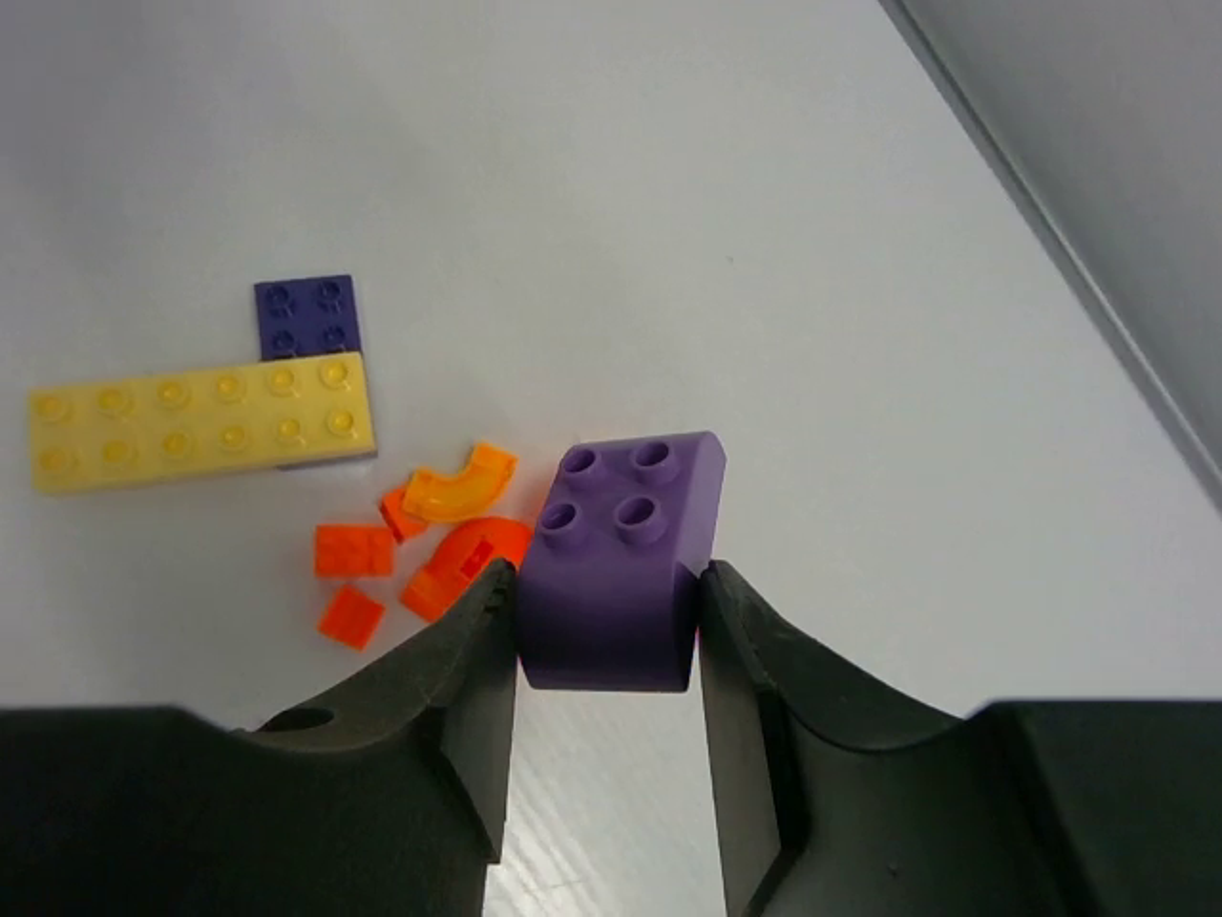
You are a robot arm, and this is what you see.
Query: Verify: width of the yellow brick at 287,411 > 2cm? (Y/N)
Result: Y
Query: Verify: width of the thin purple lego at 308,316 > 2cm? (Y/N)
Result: Y
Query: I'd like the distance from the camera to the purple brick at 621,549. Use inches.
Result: 5.4in
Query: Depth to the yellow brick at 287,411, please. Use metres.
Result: 0.234m
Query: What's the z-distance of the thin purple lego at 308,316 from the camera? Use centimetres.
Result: 25.0cm
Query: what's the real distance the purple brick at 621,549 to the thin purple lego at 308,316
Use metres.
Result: 0.167m
